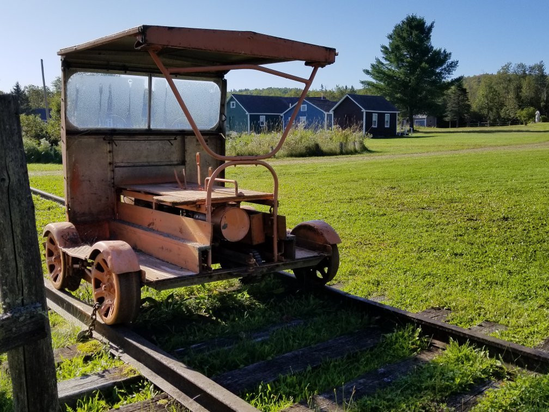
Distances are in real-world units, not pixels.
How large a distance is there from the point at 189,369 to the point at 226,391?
0.49 m

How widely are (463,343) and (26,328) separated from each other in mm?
3261

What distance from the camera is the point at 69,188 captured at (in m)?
6.07

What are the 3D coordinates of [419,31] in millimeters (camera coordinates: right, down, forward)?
(17405, -20866, 65938)

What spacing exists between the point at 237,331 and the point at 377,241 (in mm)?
3973

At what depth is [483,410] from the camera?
3.46 m

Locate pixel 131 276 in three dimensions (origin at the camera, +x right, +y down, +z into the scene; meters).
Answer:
(-1.18, 0.58, 4.53)

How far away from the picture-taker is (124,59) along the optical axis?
612 centimetres

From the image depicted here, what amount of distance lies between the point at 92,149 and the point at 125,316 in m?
2.40

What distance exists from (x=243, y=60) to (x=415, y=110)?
6442cm

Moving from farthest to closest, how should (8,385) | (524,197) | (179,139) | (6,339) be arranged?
1. (524,197)
2. (179,139)
3. (8,385)
4. (6,339)

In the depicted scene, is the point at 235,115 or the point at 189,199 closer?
the point at 189,199

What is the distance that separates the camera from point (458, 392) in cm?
372

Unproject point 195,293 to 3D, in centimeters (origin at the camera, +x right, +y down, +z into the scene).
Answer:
(-87, 96, 605)

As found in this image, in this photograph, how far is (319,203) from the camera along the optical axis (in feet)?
39.1

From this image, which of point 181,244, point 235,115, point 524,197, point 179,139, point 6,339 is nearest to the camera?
point 6,339

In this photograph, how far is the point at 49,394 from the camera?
274cm

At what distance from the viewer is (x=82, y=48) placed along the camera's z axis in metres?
5.30

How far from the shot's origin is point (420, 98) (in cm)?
6600

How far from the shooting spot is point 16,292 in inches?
101

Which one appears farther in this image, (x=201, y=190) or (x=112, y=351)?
(x=201, y=190)

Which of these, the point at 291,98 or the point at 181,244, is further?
the point at 291,98

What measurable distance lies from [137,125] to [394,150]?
27525 millimetres
